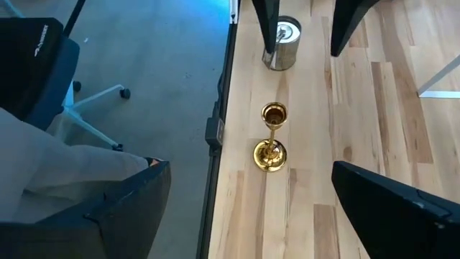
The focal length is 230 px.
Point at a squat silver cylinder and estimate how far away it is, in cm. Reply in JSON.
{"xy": [278, 60], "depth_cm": 51.7}
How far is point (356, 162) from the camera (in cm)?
45.2
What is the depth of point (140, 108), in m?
1.556
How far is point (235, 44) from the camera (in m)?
0.591
